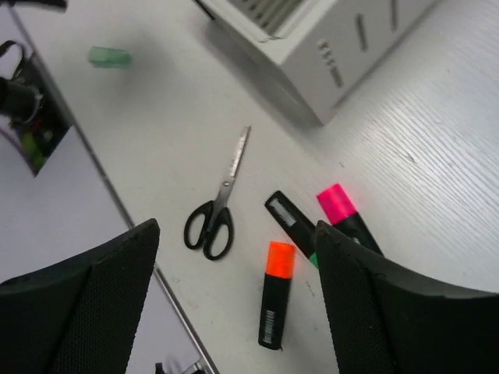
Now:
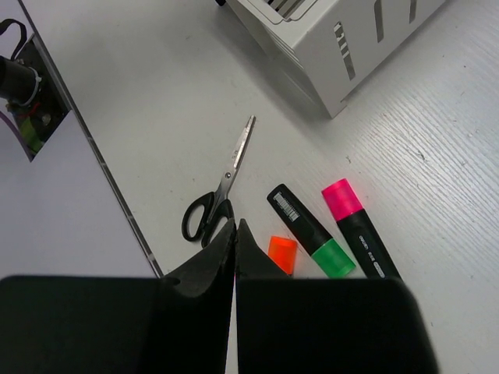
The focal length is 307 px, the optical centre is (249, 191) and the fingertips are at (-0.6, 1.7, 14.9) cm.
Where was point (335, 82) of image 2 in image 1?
[323, 93]
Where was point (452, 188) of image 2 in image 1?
[441, 188]
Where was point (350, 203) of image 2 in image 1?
[344, 207]
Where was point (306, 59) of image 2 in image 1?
[293, 74]
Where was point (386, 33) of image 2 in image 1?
[370, 43]
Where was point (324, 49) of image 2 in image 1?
[310, 63]
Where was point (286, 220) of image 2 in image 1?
[284, 225]
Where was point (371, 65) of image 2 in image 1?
[358, 73]
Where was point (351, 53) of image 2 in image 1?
[337, 64]
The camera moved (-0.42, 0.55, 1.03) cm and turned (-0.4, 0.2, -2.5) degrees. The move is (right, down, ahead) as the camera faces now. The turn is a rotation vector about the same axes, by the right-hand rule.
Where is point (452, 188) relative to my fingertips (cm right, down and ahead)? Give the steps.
Same point in image 1: (441, 188)
Lens distortion: small, but the point shifts too little to triangulate reliably
Depth: about 25.1 cm
Right of the camera: about 16.8 cm
Down from the camera: about -0.3 cm
Offset = (right, down, depth) - fingertips = (16.8, -0.3, 25.1) - (-0.6, 1.7, 14.9) = (17.4, -2.0, 10.2) cm
Between the fingers? no
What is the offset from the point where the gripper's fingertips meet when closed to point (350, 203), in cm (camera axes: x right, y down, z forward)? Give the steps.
Same point in image 1: (344, 207)
Lens distortion: small
With the camera's turn undone = (344, 207) rotated by (0.4, -0.2, 2.5) degrees = (342, 209)
Shift in x = 342 - 350 = -8 px, too small to triangulate
Depth: about 27.2 cm
Right of the camera = (x - centre x) * depth / focal length = (350 - 249) * 27.2 / 307 = 8.9 cm
Down from the camera = (y - centre y) * depth / focal length = (203 - 191) * 27.2 / 307 = 1.1 cm
Offset = (right, down, depth) - fingertips = (8.9, 1.1, 27.2) - (-0.6, 1.7, 14.9) = (9.5, -0.6, 12.3) cm
Between the fingers? no
